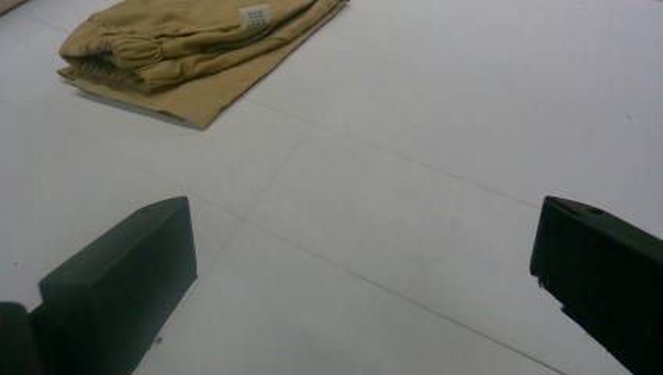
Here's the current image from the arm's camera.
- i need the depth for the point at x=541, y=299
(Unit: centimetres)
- 18.8cm.
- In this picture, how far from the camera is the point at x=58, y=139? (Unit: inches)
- 10.1in.
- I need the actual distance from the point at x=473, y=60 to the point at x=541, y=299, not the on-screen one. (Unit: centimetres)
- 20.9cm.
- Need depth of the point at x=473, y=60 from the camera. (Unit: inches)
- 11.8in.
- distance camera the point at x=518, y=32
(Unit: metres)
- 0.322m.
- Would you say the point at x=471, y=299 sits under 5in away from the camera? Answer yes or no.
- No.
